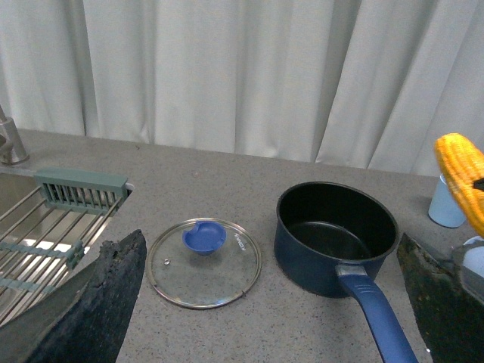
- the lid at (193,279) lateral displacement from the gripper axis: left: 7.7 centimeters
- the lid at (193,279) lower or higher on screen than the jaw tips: lower
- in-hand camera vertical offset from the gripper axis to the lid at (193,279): down: 25.8 centimeters
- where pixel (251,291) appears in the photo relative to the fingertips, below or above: below
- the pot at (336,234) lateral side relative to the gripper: right
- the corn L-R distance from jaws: right: 23.1 centimeters
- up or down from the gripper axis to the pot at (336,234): down
